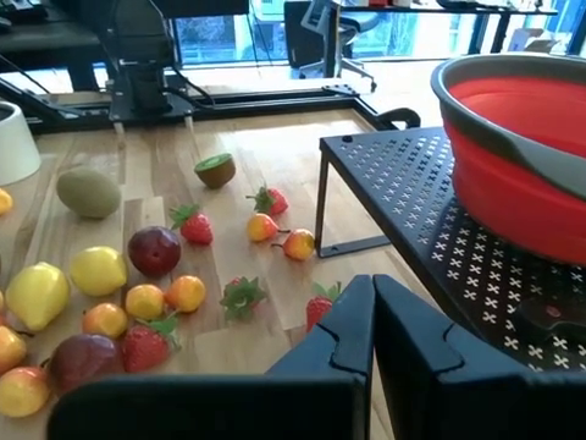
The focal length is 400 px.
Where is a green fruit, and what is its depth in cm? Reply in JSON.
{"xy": [89, 193], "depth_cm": 43.4}
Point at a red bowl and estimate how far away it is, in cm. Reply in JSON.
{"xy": [545, 102], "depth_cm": 31.5}
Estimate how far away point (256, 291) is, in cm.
34.7
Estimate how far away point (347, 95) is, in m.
0.795
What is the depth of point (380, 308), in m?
0.086
